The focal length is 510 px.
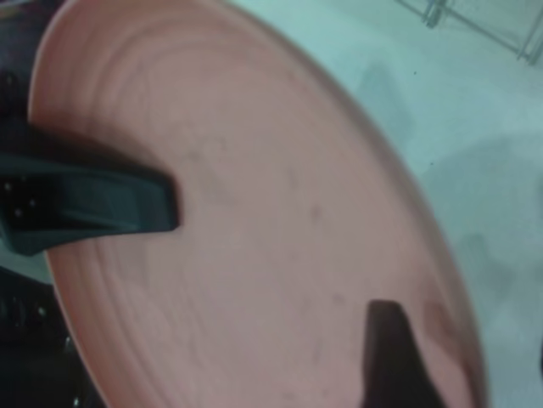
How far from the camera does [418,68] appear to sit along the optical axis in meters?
0.293

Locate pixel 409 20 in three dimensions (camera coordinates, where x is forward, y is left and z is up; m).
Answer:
(0.296, -0.081, 0.107)

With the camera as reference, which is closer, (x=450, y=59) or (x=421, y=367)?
(x=421, y=367)

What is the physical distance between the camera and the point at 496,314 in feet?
0.885

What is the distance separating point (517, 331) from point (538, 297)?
0.82 inches

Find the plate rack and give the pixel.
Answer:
(439, 13)

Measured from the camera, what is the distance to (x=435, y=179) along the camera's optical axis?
283 millimetres

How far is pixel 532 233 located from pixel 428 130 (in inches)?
2.97

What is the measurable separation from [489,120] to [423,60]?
5.5cm

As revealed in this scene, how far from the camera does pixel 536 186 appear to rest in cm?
25.4

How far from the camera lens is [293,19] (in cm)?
35.9

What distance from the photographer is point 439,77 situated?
28.3 cm

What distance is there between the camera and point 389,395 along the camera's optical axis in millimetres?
85

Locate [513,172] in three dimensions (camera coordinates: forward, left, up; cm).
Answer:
(25.9, -12.3, 1.8)

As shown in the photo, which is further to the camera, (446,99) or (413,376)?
(446,99)

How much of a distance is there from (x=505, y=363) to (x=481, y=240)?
0.207 ft

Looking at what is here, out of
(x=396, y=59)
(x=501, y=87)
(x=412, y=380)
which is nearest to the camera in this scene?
(x=412, y=380)

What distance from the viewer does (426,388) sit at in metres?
0.087
